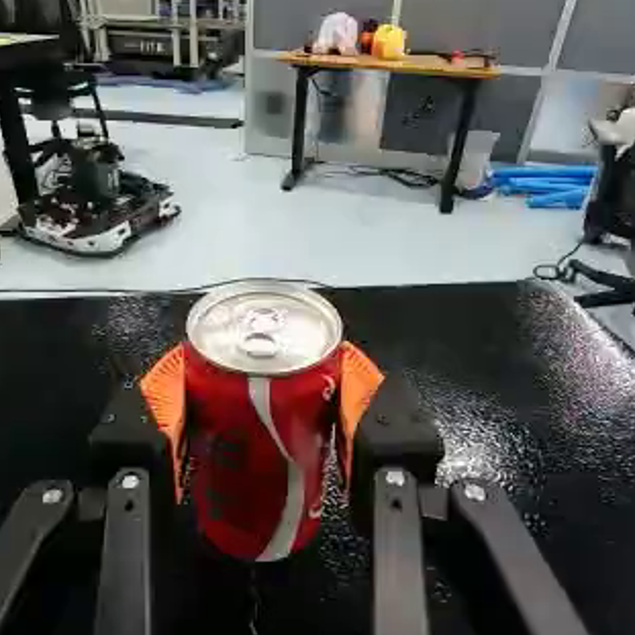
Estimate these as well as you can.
Determine the physical width of the silver lid. Report lengths in inches. Use a full sentence.
In reality, the silver lid is 2.1 inches wide.
